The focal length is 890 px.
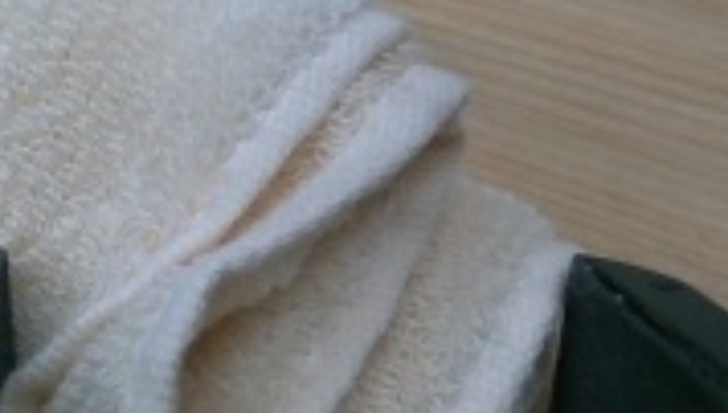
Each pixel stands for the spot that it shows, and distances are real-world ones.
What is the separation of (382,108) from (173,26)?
0.023m

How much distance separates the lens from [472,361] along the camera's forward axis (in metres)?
0.091

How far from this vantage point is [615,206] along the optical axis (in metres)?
0.130

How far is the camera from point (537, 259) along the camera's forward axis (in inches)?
3.84

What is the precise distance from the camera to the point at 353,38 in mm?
93

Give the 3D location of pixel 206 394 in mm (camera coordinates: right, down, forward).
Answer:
(-15, 18, 82)

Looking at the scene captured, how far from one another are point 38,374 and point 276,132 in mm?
33

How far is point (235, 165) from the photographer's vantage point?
0.088 meters

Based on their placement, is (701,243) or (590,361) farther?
(701,243)

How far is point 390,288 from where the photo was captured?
91 mm

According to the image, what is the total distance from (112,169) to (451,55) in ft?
0.235

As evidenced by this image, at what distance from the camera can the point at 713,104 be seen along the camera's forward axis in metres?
0.137

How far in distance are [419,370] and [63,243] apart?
0.124 feet

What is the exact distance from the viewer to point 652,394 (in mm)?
80

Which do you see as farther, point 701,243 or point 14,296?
point 701,243

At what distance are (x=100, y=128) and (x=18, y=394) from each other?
2.8 cm

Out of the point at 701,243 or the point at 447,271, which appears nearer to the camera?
the point at 447,271

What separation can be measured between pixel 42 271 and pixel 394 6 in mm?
85

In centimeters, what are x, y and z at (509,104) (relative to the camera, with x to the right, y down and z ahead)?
(2.1, -1.5, 14.0)

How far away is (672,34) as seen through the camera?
0.471 feet

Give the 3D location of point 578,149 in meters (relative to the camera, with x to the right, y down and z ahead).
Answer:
(0.030, -0.008, 0.135)
